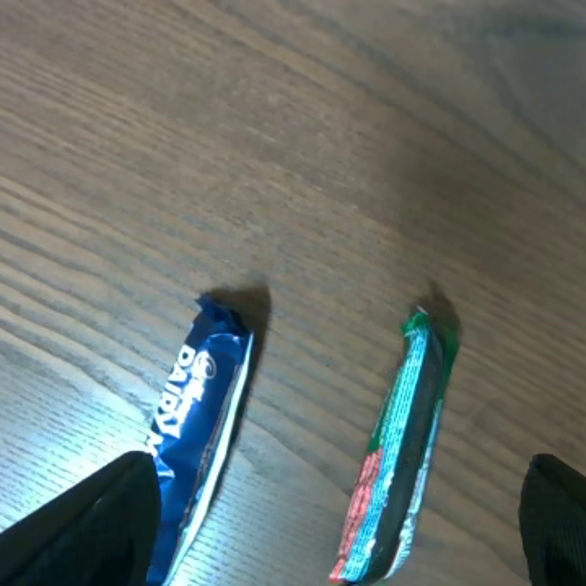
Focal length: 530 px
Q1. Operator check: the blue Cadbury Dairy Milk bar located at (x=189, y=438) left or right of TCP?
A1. left

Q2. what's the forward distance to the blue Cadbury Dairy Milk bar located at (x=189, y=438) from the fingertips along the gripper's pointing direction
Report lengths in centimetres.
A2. approximately 11.6 cm

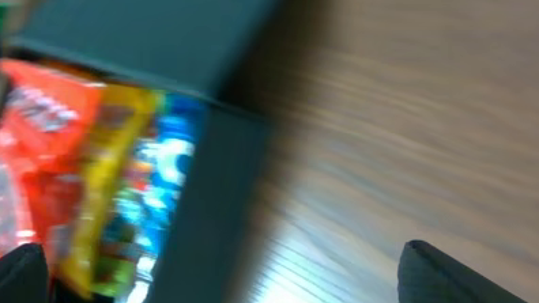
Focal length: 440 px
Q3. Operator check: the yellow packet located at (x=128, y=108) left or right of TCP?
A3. left

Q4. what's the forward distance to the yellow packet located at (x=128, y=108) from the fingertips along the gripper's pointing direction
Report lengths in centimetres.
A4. approximately 21.8 cm

